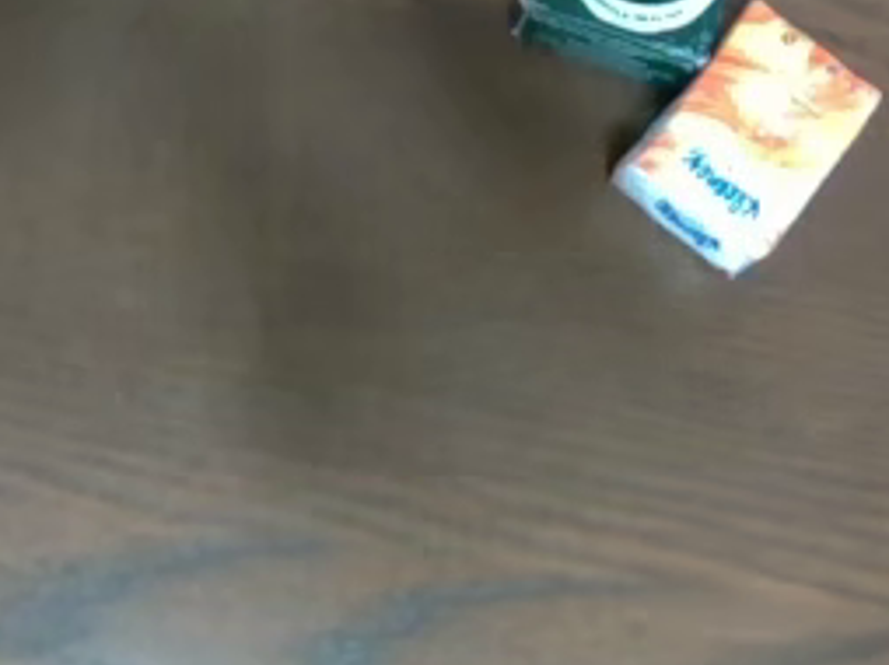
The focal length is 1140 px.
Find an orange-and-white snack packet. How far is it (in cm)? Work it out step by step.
Location: (722, 173)
Endpoints: (677, 231), (820, 46)
Size in the image = √((820 - 677)² + (231 - 46)²) = 234 px
Actual size ≈ 7.5 cm
Distance = focal length · actual size / size in the image = 1140 · 7.5 / 234 = 36.5 cm
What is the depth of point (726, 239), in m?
0.359
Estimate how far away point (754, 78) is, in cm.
36.0
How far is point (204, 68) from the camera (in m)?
0.372
